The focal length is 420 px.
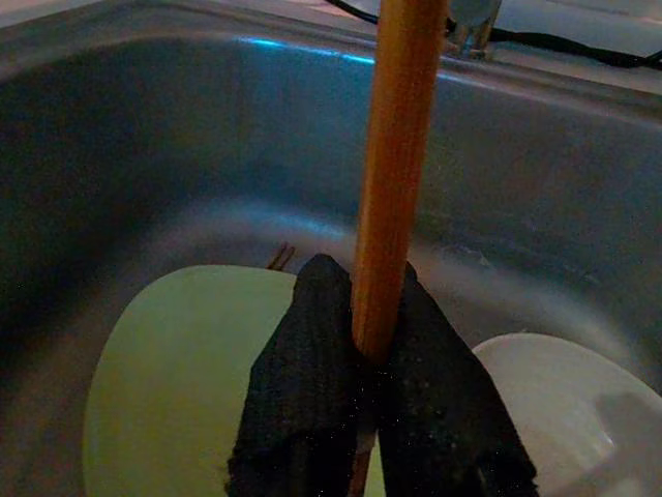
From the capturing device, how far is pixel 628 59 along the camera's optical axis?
330 mm

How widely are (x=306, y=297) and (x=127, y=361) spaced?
0.751 feet

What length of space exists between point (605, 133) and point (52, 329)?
0.384 m

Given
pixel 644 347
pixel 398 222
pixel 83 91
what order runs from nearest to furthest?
1. pixel 398 222
2. pixel 83 91
3. pixel 644 347

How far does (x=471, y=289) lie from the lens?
35.5 centimetres

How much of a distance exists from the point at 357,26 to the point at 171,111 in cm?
16.3

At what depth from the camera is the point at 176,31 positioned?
29.6 centimetres

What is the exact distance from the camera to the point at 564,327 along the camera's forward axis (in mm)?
331

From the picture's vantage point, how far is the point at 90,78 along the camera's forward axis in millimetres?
258

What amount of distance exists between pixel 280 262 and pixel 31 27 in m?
0.233

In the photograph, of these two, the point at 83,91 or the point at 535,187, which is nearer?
the point at 83,91

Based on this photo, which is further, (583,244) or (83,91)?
(583,244)

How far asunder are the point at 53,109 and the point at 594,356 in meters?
0.401

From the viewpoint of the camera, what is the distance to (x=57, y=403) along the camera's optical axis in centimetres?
23.7

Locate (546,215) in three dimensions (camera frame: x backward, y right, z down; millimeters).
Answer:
(-317, 166, -21)

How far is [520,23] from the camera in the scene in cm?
33.8

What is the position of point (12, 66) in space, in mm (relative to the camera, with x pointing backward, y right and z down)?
(-223, -173, -96)

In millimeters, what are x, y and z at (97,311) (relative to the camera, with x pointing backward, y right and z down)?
(-283, -161, 47)

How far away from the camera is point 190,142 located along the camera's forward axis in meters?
0.325

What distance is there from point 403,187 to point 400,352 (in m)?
0.026

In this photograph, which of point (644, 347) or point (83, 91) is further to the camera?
point (644, 347)

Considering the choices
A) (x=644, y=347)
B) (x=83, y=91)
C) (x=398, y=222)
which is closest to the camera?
(x=398, y=222)

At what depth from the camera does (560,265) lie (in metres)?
0.332
